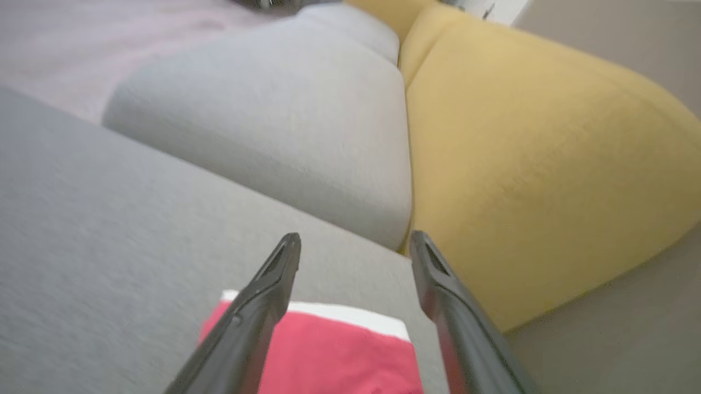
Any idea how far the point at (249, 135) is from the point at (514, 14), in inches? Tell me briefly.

The Euclidean distance from the point at (249, 135) to the point at (514, 14) measures 60.4 inches.

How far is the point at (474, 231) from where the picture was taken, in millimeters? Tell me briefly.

The camera sees the point at (474, 231) at a depth of 427 millimeters.

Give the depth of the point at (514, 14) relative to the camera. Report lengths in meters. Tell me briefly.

Relative to the camera, the point at (514, 14) sits at a depth of 1.271 meters.

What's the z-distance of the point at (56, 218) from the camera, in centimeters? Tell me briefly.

The camera sees the point at (56, 218) at a depth of 20.1 centimeters.

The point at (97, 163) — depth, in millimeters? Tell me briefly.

Along the camera's viewing axis, the point at (97, 163) is 256 millimeters out.

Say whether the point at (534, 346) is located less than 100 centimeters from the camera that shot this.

yes

